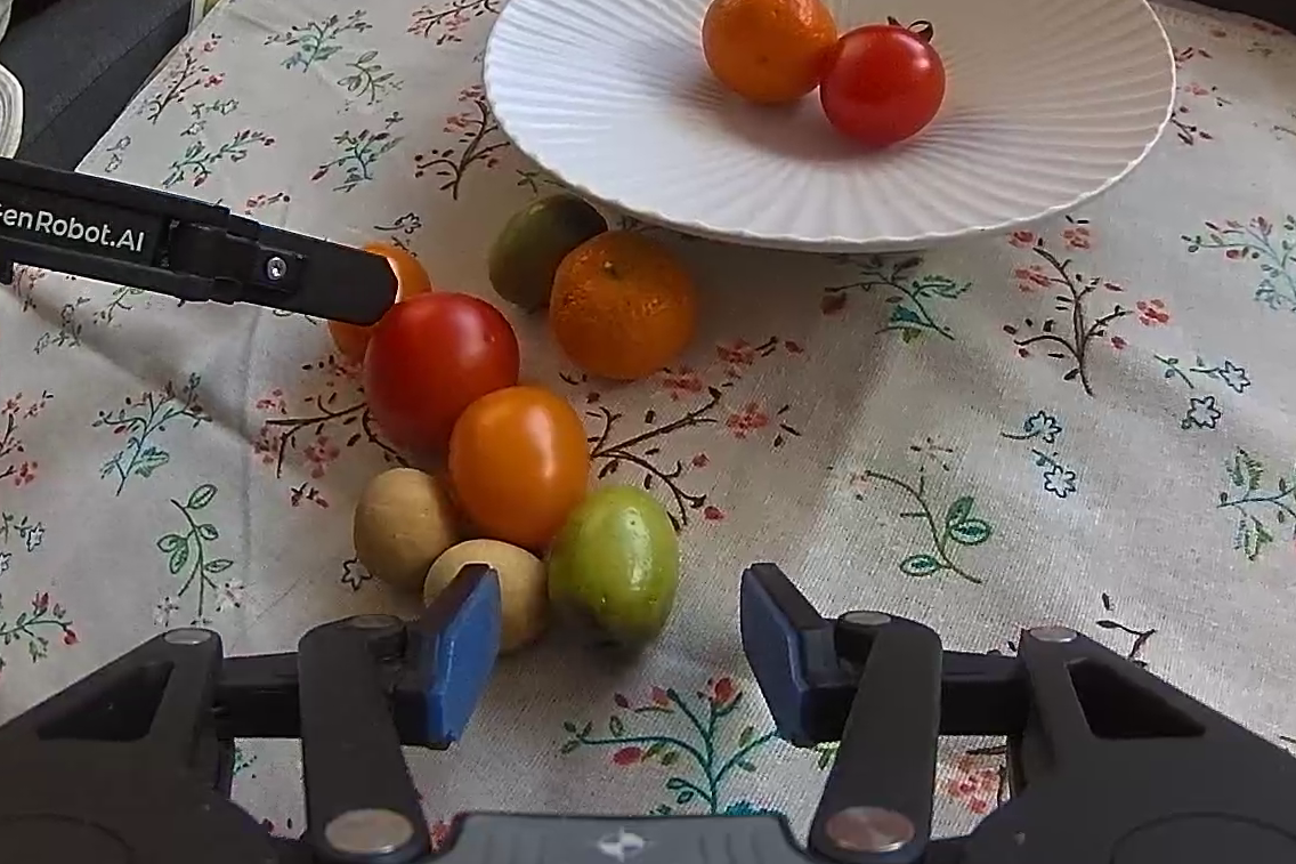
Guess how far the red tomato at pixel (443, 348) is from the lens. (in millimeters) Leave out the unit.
203
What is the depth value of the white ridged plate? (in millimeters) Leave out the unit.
257
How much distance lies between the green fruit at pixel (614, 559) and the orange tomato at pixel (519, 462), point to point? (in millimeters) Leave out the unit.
33
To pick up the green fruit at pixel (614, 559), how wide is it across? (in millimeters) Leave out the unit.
27
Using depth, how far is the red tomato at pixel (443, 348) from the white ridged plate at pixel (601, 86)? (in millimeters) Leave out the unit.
108
